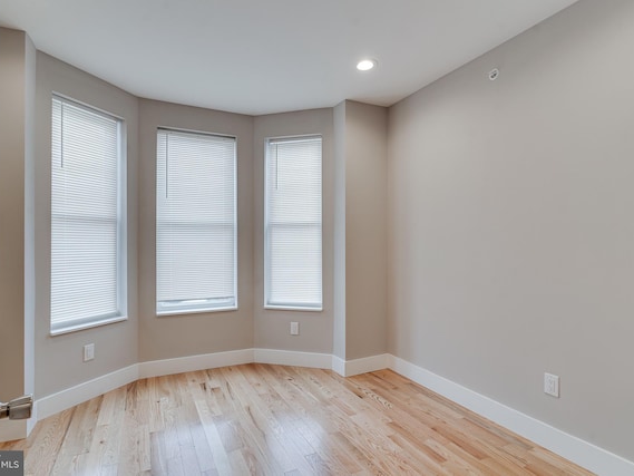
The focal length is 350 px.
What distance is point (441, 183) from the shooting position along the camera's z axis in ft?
9.49

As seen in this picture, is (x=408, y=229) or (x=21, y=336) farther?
(x=408, y=229)

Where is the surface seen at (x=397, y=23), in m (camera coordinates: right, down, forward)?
(0.49, -1.30, 2.15)

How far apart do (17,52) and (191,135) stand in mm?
1430

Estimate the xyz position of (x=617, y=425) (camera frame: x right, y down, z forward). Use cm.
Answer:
(154, 96, 185)

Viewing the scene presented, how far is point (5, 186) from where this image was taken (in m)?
2.07

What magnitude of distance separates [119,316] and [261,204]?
1.65 meters

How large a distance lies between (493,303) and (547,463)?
36.8 inches

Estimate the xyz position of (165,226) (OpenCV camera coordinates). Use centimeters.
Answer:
(-144, -11, 326)

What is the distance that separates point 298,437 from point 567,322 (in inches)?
69.3

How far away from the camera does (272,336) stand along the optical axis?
359 cm

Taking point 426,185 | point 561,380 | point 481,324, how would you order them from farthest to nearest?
point 426,185
point 481,324
point 561,380

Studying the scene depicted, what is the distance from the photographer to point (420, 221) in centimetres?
310

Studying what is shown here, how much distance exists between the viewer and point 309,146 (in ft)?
11.7

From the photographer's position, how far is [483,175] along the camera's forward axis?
2553 mm

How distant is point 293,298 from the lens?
359cm

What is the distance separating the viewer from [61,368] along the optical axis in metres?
2.50

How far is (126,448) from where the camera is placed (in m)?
2.07

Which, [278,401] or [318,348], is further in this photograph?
[318,348]

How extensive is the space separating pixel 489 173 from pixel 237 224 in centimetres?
230

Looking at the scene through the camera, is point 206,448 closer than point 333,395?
Yes

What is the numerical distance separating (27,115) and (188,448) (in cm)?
234

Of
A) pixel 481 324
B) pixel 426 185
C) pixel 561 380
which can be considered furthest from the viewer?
pixel 426 185
